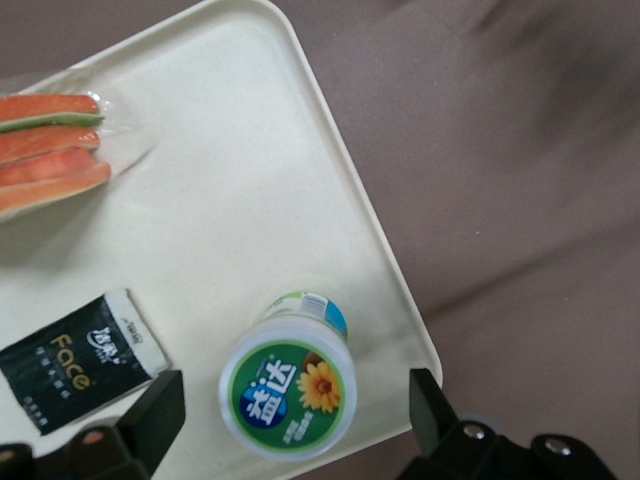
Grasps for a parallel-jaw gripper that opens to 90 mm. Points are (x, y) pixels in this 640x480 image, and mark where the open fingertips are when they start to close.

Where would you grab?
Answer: [[214, 344], [374, 387]]

